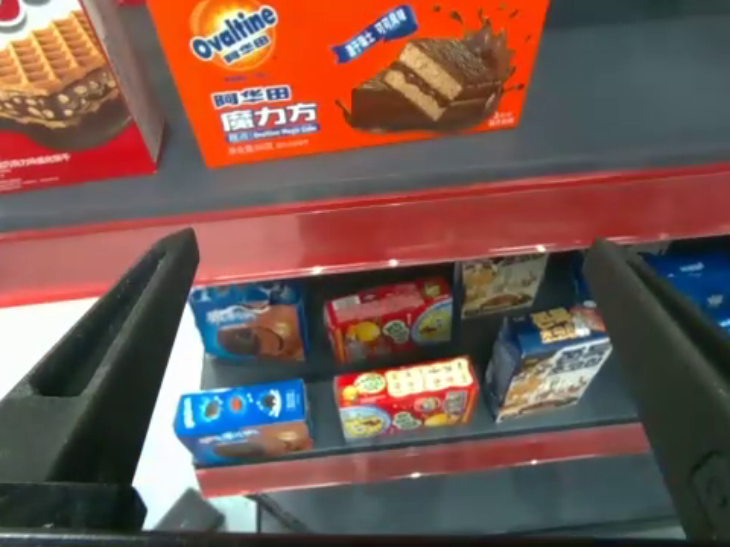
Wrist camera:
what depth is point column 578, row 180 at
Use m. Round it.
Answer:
approximately 0.26 m
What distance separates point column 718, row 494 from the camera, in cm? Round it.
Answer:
approximately 8 cm
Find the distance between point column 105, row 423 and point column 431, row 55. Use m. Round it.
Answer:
approximately 0.21 m
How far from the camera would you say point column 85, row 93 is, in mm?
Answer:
approximately 230 mm
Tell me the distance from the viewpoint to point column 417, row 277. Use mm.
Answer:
approximately 619 mm
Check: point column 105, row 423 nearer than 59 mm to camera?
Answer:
no
